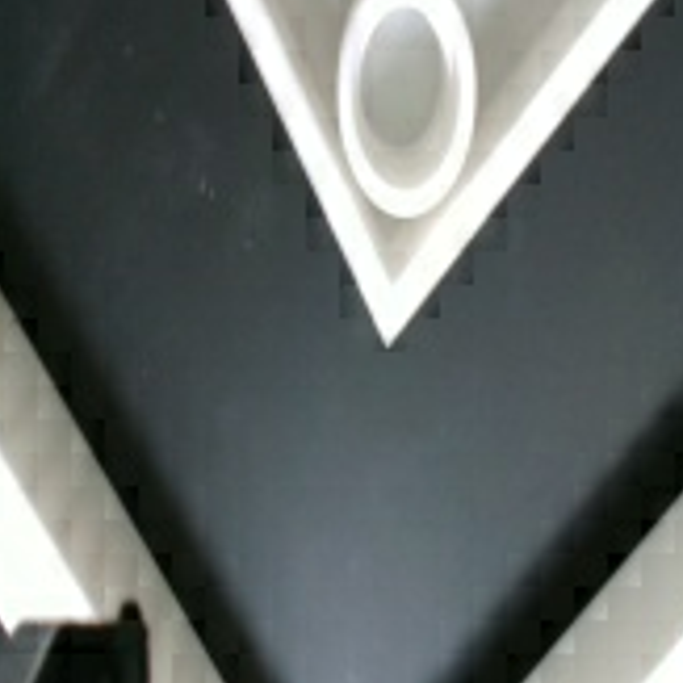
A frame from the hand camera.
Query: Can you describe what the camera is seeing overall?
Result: The view shows a dark grey surface with a pale, hollow piece coming in from the top, ending in a pointed corner and holding a ring inside. Pale slanted edges with bright patches run along the lower left and lower right, with dark shadows beside them. A small black object pokes in at the bottom left.
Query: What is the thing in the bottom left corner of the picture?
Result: It is a black object, possibly part of the gripper, only partly in view.
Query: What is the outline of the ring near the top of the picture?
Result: An upright oval
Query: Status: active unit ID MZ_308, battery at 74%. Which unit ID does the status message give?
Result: The status message gives the unit ID as MZ_308.
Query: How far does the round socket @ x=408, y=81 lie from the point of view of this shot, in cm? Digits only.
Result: 17.0
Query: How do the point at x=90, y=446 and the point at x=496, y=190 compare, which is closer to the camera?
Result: point at x=496, y=190
